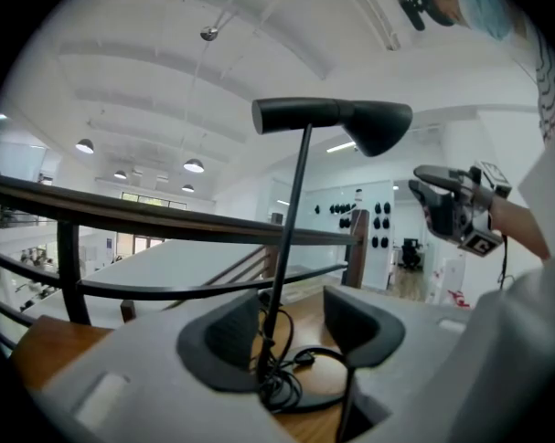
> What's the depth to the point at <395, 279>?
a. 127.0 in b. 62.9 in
a
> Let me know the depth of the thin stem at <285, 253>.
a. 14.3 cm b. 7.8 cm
a
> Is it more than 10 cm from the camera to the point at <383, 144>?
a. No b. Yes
b
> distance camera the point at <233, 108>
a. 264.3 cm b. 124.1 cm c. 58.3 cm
a
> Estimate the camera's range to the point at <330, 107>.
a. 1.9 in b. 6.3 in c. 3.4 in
b
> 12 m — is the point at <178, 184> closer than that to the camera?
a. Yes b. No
a
